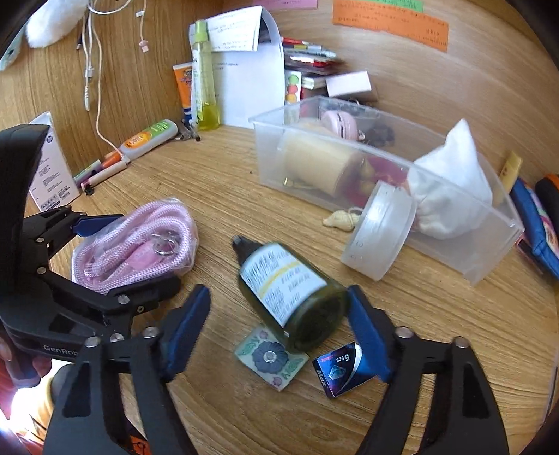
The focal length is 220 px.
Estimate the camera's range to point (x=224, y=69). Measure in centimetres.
Roughly 30.1 centimetres from the viewpoint.
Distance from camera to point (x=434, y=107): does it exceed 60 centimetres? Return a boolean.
false
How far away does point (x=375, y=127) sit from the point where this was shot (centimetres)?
Point (x=375, y=127) sits about 25.5 centimetres away.
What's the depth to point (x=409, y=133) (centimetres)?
The camera is 22.7 centimetres from point (x=409, y=133).
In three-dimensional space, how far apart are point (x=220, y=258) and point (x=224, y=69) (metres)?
roughly 0.337 metres
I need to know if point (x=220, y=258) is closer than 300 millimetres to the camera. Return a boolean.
true
